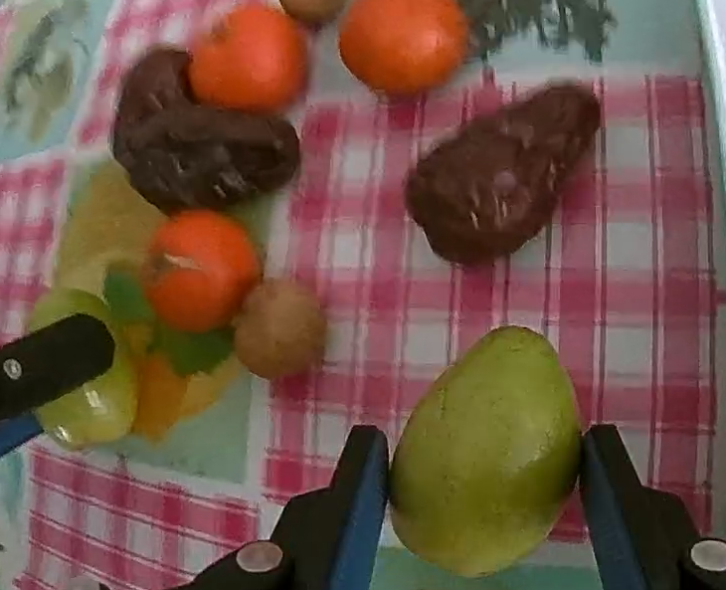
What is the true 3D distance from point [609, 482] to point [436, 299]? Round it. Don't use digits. eight centimetres
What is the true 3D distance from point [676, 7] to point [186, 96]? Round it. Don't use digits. sixteen centimetres
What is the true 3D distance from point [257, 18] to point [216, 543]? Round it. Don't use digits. sixteen centimetres
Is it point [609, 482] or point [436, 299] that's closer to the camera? point [609, 482]
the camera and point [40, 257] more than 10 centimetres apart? yes
